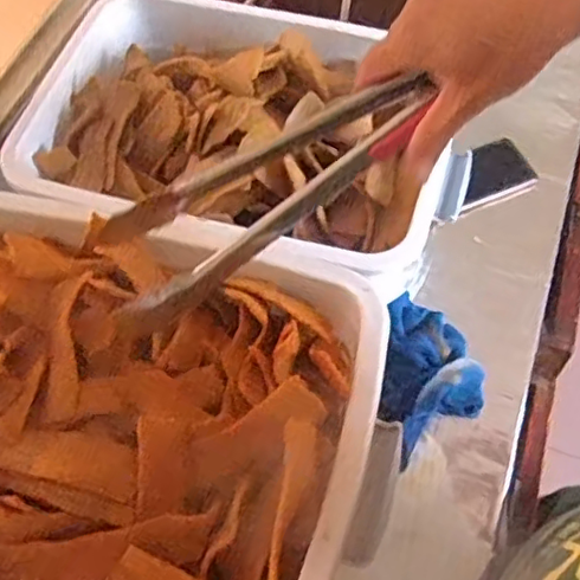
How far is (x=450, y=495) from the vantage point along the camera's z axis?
0.689 m

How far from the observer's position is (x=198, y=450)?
47.8 cm

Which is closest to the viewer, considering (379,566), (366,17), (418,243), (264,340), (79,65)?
(264,340)

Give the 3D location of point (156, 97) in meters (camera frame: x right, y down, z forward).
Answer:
(-0.126, -0.182, 0.683)

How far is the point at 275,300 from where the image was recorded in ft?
1.805

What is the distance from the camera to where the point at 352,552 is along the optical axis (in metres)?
0.508

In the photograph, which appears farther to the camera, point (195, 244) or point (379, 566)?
point (379, 566)

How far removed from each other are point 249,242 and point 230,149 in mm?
196

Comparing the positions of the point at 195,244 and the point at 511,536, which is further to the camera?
the point at 511,536

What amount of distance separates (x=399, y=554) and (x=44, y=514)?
34.3 cm

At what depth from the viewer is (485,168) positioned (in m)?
0.873

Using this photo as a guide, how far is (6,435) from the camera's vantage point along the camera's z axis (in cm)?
49.1

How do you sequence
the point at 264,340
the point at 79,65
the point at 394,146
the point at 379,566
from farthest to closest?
the point at 79,65, the point at 379,566, the point at 264,340, the point at 394,146

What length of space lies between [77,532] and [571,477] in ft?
4.060

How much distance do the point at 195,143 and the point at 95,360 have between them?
0.756ft

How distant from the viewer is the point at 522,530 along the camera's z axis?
709mm

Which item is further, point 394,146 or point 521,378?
point 521,378

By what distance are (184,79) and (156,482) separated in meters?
0.396

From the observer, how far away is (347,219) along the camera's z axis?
650 millimetres

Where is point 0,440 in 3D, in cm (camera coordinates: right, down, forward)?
(-19.8, 10.3, 48.9)

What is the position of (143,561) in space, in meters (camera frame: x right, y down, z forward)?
(-0.096, 0.179, 0.464)

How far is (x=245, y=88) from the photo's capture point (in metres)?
0.679

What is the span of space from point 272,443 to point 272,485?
28 millimetres
